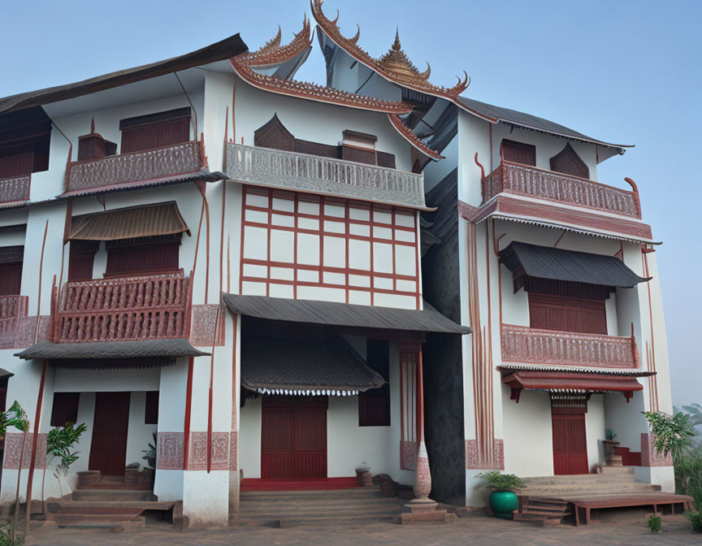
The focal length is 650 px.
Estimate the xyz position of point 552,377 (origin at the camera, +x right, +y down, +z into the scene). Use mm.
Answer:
(4715, 2448, 15180)

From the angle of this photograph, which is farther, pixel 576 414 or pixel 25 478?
pixel 576 414

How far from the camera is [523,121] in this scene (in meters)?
17.0

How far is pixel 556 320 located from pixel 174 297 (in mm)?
9559

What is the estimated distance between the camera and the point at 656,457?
15945 millimetres

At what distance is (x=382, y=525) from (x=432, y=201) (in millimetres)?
8431

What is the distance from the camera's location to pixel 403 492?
15.0 meters

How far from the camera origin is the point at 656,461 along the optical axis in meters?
15.9

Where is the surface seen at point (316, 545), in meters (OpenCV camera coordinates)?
(-0.57, 4.54, 10.77)

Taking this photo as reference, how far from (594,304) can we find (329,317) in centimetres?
790

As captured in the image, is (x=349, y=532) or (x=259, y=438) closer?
(x=349, y=532)

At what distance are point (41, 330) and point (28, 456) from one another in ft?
8.36

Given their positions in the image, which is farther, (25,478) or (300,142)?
(300,142)

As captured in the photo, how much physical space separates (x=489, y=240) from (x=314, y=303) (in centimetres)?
482

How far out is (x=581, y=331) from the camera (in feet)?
55.6

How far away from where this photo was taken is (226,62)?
13.6 m

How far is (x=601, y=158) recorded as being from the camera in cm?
1811

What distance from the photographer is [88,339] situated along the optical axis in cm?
1320

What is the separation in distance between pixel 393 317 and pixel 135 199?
246 inches

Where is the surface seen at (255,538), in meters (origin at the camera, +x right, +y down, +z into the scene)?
(-1.65, 4.59, 11.21)

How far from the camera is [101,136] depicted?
48.7 ft
